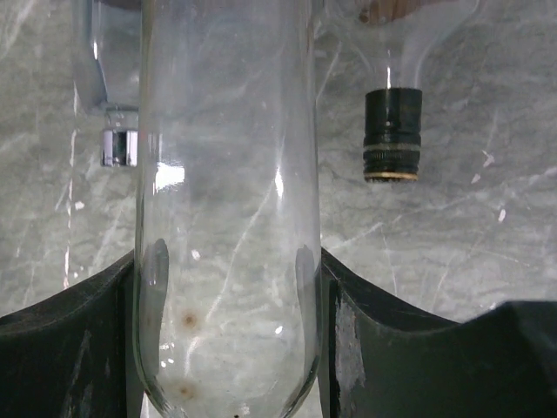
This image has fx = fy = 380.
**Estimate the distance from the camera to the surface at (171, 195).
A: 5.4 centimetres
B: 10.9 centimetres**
B

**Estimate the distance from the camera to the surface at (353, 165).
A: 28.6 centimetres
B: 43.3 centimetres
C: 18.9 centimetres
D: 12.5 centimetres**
A

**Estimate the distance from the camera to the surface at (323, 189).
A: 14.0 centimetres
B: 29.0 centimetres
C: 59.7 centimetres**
B

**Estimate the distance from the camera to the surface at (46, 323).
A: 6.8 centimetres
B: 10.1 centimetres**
A

